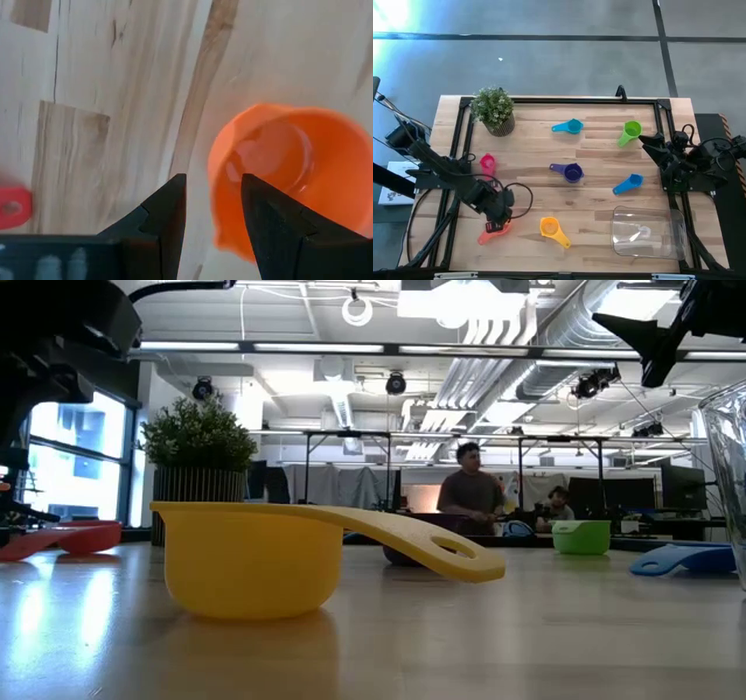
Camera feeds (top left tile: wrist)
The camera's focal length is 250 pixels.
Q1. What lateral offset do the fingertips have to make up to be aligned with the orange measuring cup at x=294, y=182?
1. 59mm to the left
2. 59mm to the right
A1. 2. 59mm to the right

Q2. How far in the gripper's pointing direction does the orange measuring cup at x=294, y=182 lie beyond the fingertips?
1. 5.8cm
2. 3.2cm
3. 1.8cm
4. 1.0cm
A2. 1. 5.8cm

